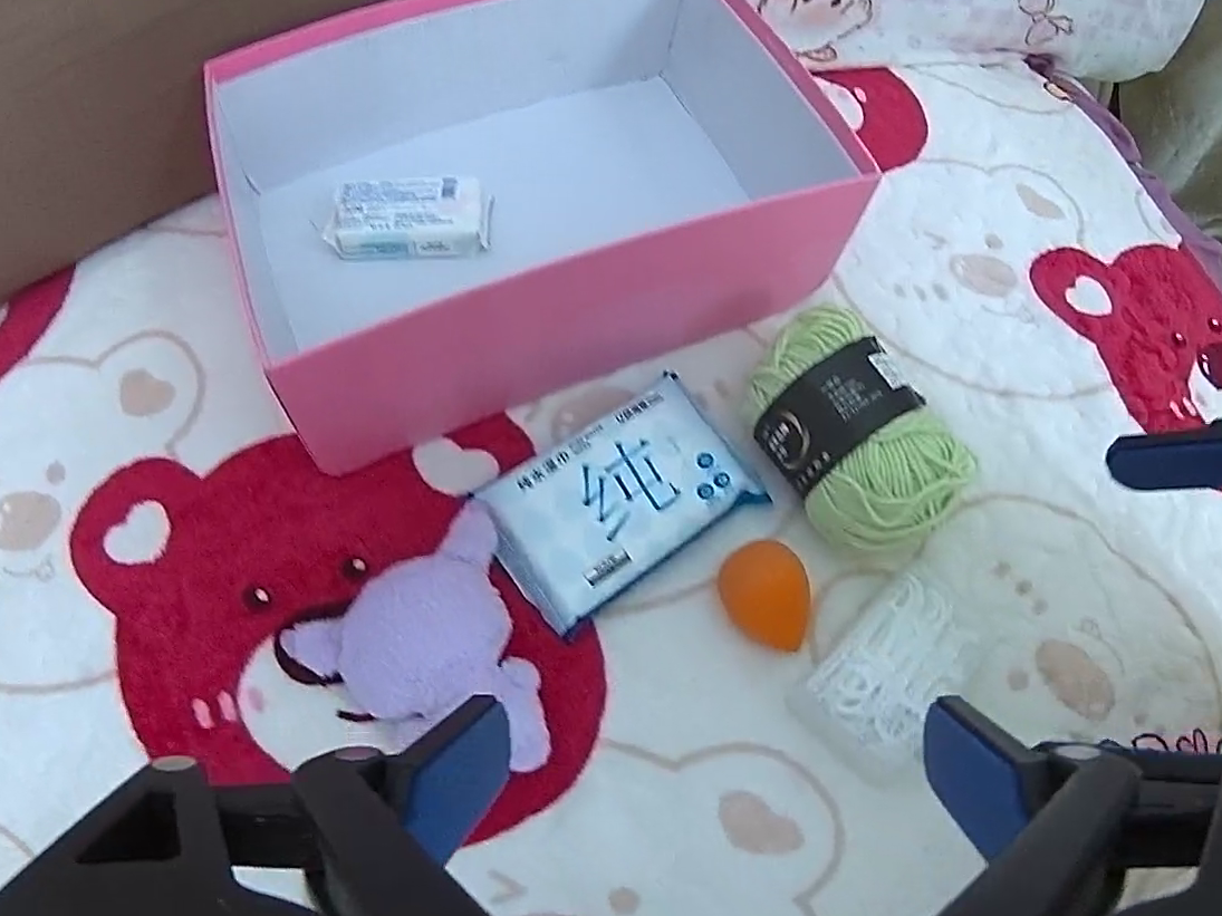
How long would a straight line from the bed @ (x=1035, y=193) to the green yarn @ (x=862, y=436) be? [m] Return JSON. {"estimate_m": 0.308}
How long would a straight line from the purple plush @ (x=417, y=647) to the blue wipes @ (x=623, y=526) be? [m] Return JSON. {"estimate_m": 0.110}
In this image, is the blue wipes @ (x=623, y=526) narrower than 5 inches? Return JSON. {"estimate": true}
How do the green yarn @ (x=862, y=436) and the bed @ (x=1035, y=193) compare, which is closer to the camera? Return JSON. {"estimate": "green yarn"}
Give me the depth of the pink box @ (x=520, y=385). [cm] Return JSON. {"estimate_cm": 39.1}
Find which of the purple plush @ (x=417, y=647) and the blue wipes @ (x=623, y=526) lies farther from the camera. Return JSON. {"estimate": "blue wipes"}
